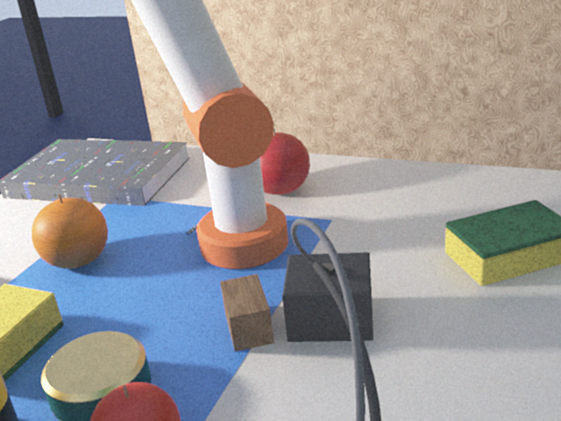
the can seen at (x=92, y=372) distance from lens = 0.537 metres
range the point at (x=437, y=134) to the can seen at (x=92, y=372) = 0.736 metres
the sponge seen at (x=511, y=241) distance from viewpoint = 0.643 metres
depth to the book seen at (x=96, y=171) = 0.920 metres
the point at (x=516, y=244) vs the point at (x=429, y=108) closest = the point at (x=516, y=244)
